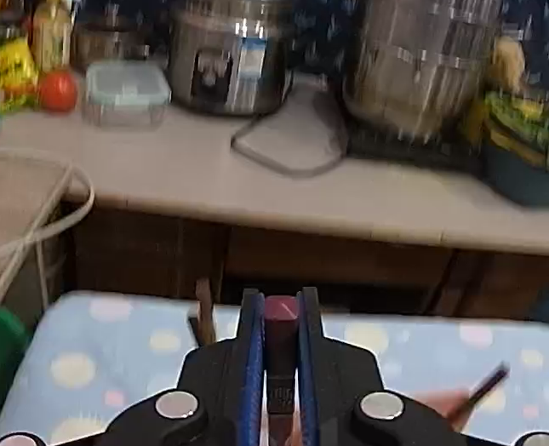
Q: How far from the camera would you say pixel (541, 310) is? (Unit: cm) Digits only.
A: 113
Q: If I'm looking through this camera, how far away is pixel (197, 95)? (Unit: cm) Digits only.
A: 96
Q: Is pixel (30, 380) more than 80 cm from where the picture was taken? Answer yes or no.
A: no
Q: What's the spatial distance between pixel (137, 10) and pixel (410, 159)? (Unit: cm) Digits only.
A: 75
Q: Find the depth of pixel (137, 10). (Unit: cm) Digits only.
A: 118
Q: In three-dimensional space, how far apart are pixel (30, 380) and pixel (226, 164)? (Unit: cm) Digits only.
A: 49
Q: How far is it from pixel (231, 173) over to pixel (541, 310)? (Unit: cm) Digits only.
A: 82
